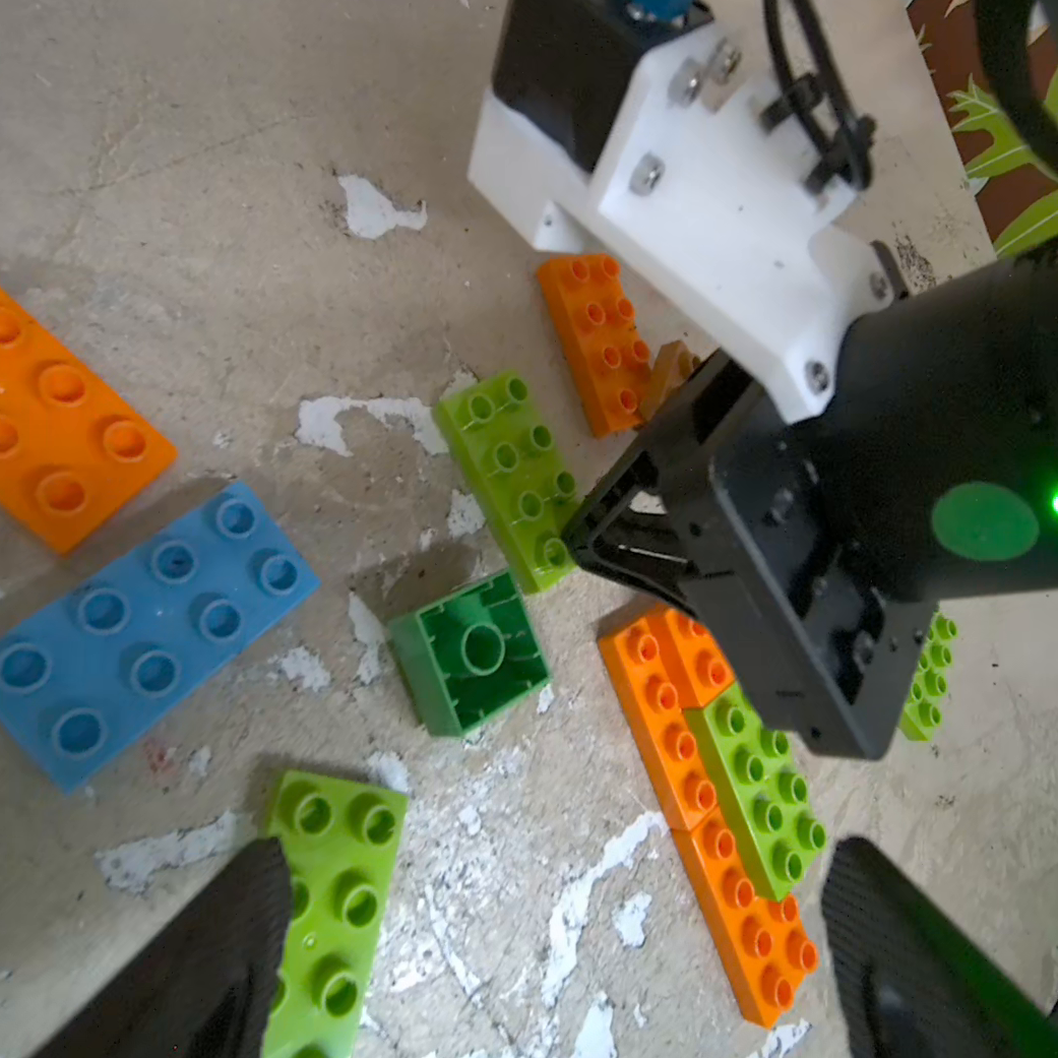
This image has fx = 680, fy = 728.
Question: Does a 1 cm opening suffice to grasp the blue brick across its width?
Answer: Nope.

